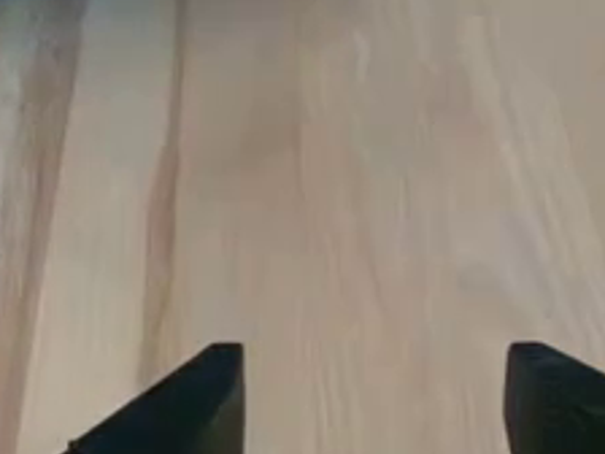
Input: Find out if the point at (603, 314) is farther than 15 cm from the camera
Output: Yes
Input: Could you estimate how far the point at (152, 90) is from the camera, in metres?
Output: 0.348 m
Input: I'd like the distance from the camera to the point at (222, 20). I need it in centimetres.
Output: 36.7 cm
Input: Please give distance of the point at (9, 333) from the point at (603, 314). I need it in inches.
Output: 7.4 in
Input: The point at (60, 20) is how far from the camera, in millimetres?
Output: 385 mm
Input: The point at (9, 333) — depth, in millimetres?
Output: 289 mm
